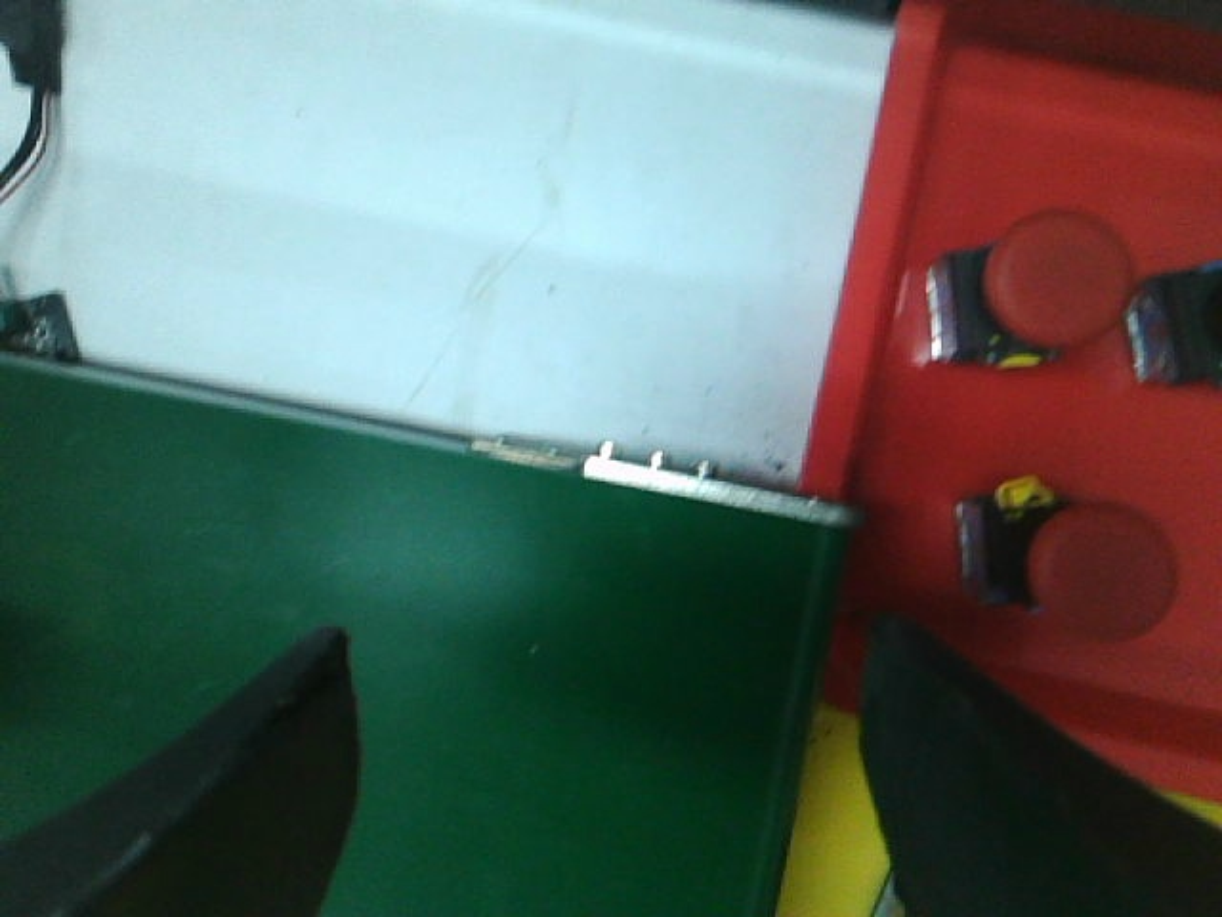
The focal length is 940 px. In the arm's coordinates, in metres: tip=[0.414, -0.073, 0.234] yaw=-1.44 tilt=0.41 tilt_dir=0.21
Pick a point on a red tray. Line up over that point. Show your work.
Red tray: pixel (1024, 106)
Where the gripper would land: (643, 579)
Offset right in the image ≈ 0.132 m
Offset up in the image ≈ 0.153 m
Image right, in the arm's axes = (cos(yaw), sin(yaw)) = (cos(-1.44), sin(-1.44)) = (0.130, -0.991)
Image up, in the arm's axes = (-sin(yaw), cos(yaw)) = (0.991, 0.130)
Move = offset right × image right + offset up × image up = 0.132 × (0.130, -0.991) + 0.153 × (0.991, 0.130) = (0.169, -0.111) m
Goal = tip + move = (0.414, -0.073) + (0.169, -0.111) = (0.583, -0.184) m
Length of the move = √(0.169² + (-0.111)²) = 0.202 m
Already lined up (within 0.02 m)? 0.202 ≥ 0.02, so no
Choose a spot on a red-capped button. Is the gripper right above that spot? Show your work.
Red-capped button: pixel (1058, 272)
Where the gripper would land: (643, 579)
Offset right in the image ≈ 0.110 m
Offset up in the image ≈ 0.080 m
Image right, in the arm's axes = (cos(yaw), sin(yaw)) = (cos(-1.44), sin(-1.44)) = (0.130, -0.991)
Image up, in the arm's axes = (-sin(yaw), cos(yaw)) = (0.991, 0.130)
Move = offset right × image right + offset up × image up = 0.110 × (0.130, -0.991) + 0.080 × (0.991, 0.130) = (0.094, -0.099) m
Goal = tip + move = (0.414, -0.073) + (0.094, -0.099) = (0.508, -0.172) m
Length of the move = √(0.094² + (-0.099)²) = 0.137 m
Lined up (within 0.02 m)? 0.137 ≥ 0.02, so no
